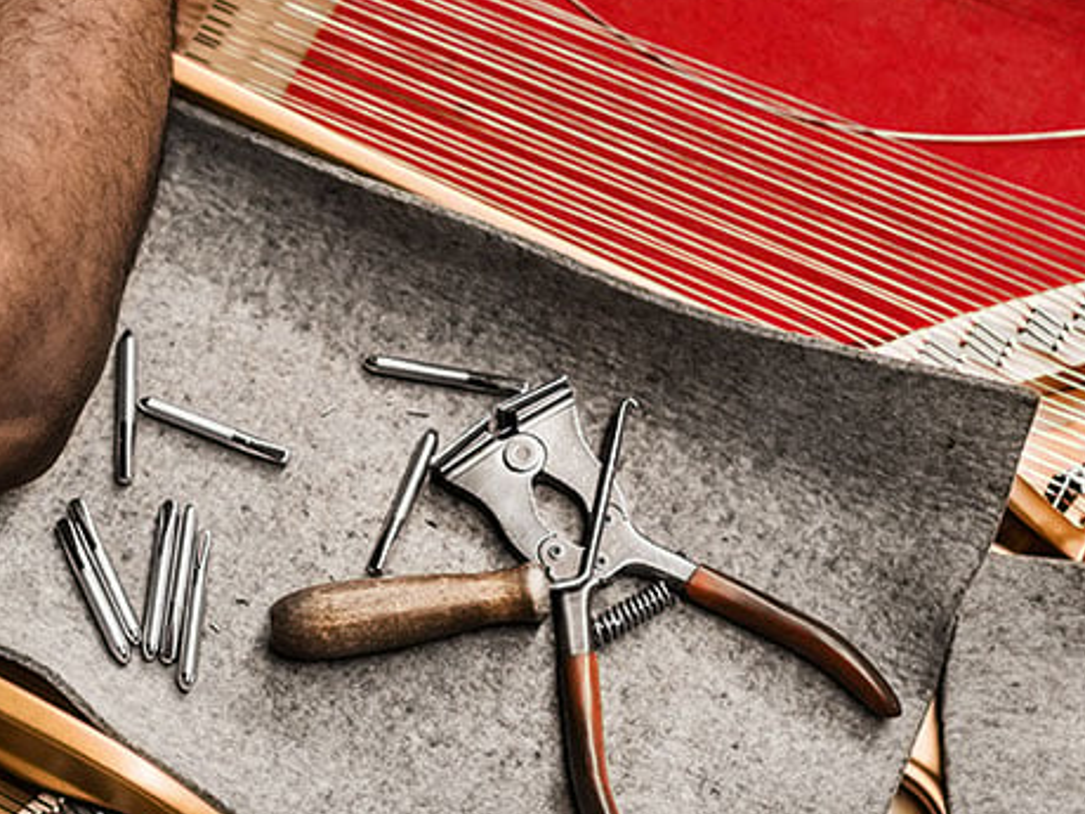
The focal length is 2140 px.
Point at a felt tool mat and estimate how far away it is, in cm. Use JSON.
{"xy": [484, 706], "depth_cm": 73.0}
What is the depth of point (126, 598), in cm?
73.3
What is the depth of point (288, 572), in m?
0.742
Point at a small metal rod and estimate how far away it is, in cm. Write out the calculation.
Pixel: (600, 499)
Opposite edges: (571, 588), (628, 397)
Size in pixels = √((628 - 571)² + (588 - 397)²) = 199 px
Real size ≈ 6.9 cm
Depth = focal length × real size / size in pixels = 2140 × 6.9 / 199 = 74.2 cm
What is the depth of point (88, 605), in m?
0.730
